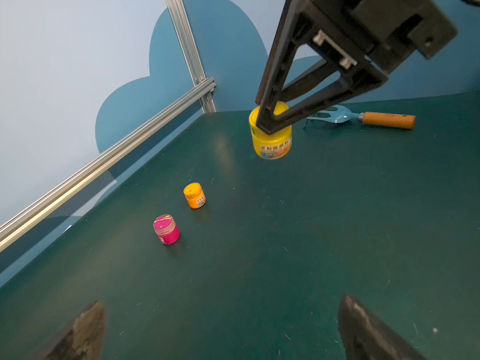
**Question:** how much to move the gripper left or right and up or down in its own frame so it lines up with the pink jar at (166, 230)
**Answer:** Left: 79 mm; down: 148 mm

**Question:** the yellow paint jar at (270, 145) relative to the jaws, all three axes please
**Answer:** Right: 42 mm; up: 18 mm; forward: 117 mm

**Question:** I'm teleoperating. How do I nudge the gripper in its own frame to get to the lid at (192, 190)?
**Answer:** Left: 46 mm; down: 126 mm; forward: 287 mm

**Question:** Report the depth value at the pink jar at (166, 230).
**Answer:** 353 mm

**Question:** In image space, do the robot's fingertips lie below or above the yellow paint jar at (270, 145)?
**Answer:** Below

